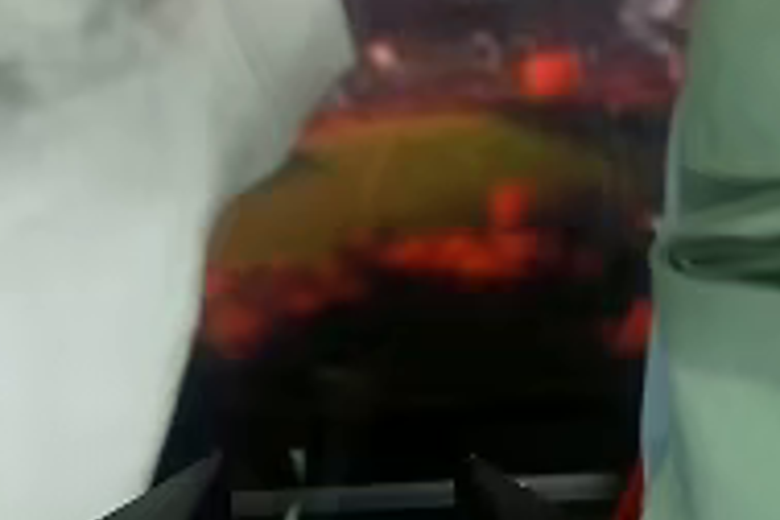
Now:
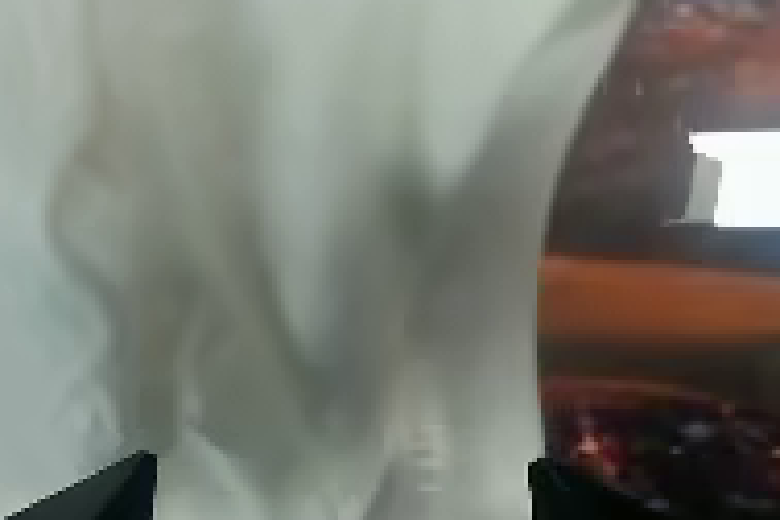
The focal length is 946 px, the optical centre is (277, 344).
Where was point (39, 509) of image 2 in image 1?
on the gripper
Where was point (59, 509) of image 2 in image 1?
on the gripper
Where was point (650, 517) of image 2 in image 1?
on the gripper
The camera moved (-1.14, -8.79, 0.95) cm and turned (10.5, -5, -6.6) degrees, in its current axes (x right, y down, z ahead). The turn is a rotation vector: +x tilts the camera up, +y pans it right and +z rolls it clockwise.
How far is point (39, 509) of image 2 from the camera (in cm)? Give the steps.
Match in image 1: it moves with the camera, so can't triangulate
Estimated depth ≈ 13.6 cm
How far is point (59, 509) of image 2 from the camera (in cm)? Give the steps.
Match in image 1: it moves with the camera, so can't triangulate
Estimated depth ≈ 13.6 cm
